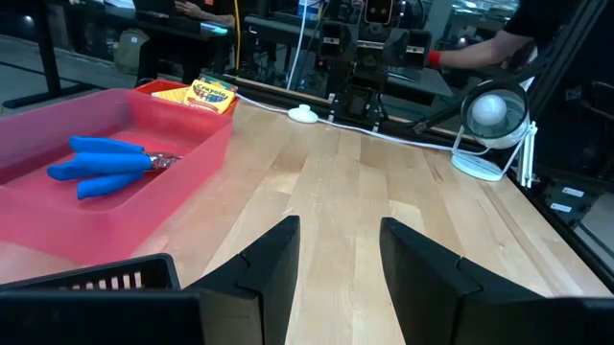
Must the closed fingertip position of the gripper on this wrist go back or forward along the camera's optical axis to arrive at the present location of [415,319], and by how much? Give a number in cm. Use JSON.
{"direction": "back", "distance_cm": 3.2}

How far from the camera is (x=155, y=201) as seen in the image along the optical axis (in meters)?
0.301

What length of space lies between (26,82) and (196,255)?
11.472 ft

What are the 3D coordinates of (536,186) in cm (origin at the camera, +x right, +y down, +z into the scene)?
(55.0, 2.6, 74.6)

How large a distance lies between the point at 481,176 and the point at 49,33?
3177 mm

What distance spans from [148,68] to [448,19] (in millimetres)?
2963

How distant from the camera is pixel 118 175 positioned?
35.5cm

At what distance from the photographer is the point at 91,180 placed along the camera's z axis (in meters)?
0.333

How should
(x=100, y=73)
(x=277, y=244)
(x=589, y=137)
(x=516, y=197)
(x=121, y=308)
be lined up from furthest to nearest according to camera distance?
(x=100, y=73)
(x=589, y=137)
(x=516, y=197)
(x=277, y=244)
(x=121, y=308)

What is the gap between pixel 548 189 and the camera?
739mm

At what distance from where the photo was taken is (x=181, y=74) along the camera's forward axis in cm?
279.2

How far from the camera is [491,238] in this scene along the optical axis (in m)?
0.445

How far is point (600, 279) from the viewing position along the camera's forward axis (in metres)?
0.413

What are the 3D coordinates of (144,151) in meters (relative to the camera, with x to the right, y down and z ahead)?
(-0.206, -0.030, 0.384)

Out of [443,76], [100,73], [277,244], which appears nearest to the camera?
[277,244]

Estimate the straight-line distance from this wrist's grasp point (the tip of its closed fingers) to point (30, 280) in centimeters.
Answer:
20.4

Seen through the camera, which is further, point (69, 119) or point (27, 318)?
point (69, 119)

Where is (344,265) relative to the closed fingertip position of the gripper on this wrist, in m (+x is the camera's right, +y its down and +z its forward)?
(0.028, 0.078, 0.224)

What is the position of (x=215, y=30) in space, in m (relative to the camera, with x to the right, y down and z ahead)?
(-0.658, -1.014, 2.148)

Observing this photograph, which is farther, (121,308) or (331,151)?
(331,151)

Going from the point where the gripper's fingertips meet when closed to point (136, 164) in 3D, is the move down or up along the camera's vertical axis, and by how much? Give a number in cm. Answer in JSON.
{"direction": "up", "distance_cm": 3.2}

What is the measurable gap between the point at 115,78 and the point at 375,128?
352.0 cm

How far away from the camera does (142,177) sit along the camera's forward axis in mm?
386

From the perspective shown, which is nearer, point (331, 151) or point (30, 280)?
point (30, 280)

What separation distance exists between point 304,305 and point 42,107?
1.204 ft

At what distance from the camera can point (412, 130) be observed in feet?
2.446
